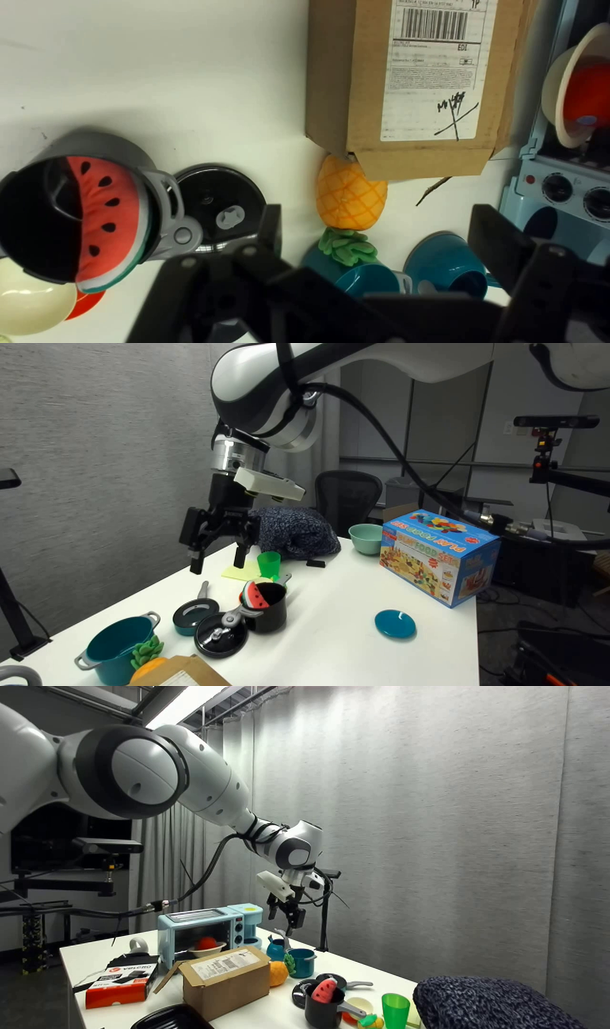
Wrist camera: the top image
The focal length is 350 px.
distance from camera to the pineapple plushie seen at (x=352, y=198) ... 36.4 cm.
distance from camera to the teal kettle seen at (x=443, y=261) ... 50.3 cm.
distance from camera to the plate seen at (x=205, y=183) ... 36.6 cm.
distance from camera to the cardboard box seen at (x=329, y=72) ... 32.3 cm.
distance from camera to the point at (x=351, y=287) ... 42.5 cm.
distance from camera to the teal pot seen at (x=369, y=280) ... 42.9 cm.
